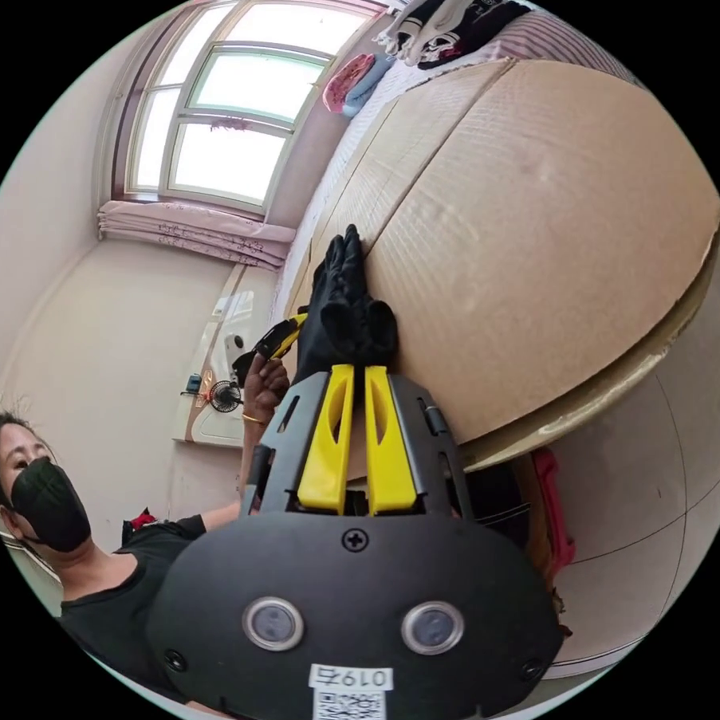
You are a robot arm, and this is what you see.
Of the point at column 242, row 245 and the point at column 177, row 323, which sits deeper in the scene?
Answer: Farther: the point at column 242, row 245
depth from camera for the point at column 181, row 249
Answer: The depth is 2.04m.
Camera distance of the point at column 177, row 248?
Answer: Depth: 2.01m.
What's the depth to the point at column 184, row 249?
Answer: About 2.06m from the camera.
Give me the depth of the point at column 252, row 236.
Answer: Approximately 2.09m.
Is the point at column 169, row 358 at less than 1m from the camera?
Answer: Nope.
